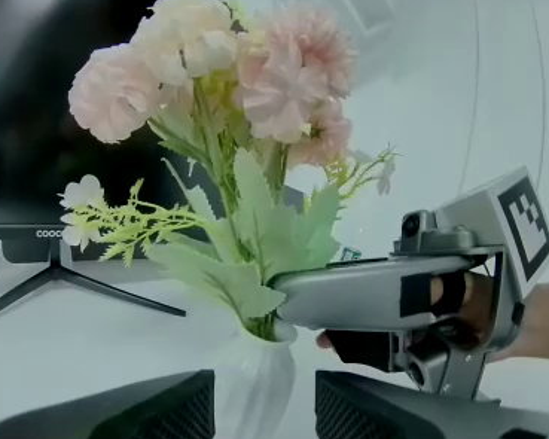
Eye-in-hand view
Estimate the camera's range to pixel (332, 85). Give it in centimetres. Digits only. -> 10.6
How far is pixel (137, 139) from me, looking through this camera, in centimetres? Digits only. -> 25.1
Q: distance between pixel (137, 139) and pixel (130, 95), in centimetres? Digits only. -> 21.4
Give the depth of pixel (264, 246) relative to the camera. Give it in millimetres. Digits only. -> 108
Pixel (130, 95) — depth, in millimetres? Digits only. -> 76
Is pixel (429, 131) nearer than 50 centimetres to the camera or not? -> nope
